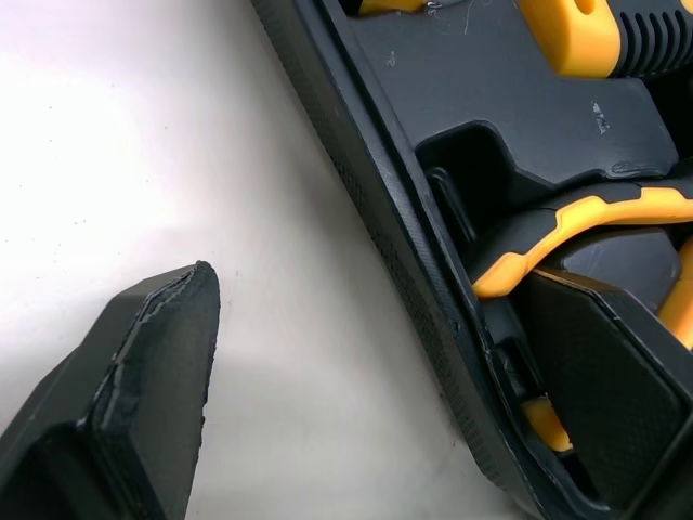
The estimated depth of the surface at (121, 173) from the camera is 11.0 cm.
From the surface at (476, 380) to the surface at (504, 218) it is 4.0 cm.
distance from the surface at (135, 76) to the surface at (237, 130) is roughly 3.1 cm
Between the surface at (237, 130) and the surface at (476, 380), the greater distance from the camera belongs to the surface at (237, 130).
